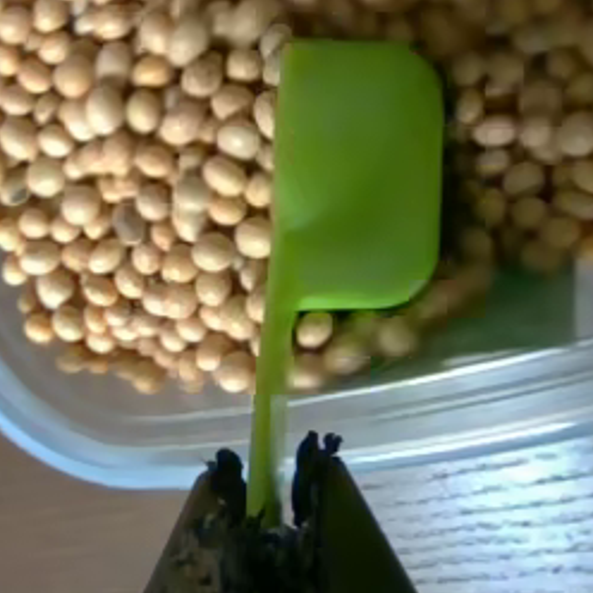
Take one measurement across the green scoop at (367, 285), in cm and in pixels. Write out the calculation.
Real size ≈ 2.2 cm
Edge pixels: (269, 278), (422, 290)
Apparent size = √((422 - 269)² + (290 - 278)²) = 153 px
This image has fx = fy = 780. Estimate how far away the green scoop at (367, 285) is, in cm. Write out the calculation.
Depth = focal length × real size / apparent size = 780 × 2.2 / 153 = 11.2 cm
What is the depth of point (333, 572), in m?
0.067
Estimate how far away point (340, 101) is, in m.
0.112
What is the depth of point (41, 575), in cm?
27.2
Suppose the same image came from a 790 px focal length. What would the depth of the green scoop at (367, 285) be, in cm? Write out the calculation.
Depth = focal length × real size / apparent size = 790 × 2.2 / 153 = 11.4 cm
